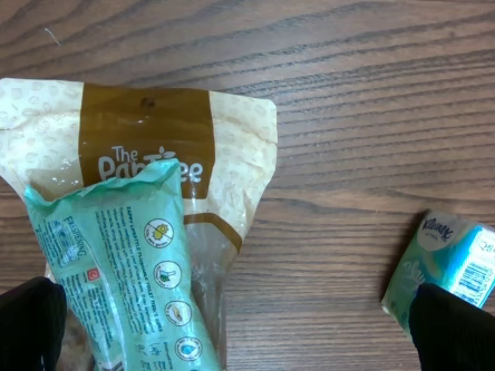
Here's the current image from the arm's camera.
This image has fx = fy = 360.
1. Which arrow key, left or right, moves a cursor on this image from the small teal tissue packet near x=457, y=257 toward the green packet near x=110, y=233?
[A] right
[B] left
[B] left
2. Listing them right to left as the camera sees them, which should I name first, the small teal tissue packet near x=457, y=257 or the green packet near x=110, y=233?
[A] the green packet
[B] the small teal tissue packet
[B] the small teal tissue packet
